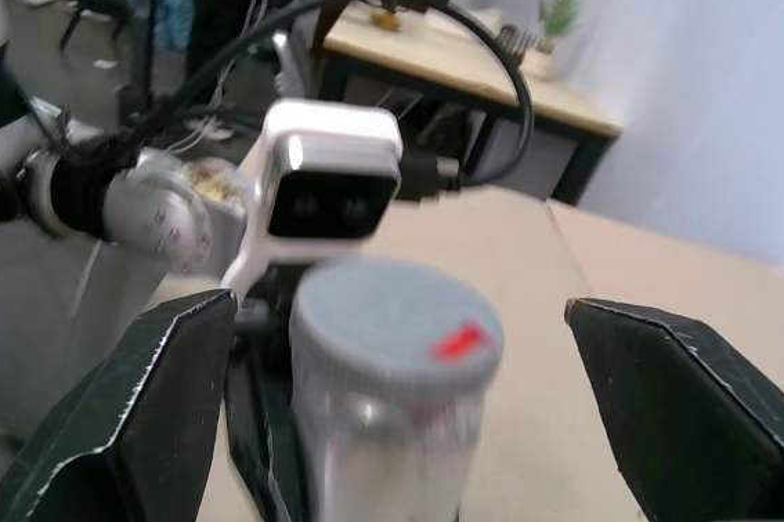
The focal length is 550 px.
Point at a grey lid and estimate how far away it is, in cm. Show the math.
Position in the image: (397, 319)
Endpoints: (293, 304), (501, 356)
Apparent size = sqrt((501 - 293)^2 + (356 - 304)^2) = 214 px
Real size ≈ 4.6 cm
Distance = focal length * real size / apparent size = 550 * 4.6 / 214 = 11.8 cm
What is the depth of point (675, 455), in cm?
7.3
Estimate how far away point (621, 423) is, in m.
0.086
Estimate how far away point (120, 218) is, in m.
0.290
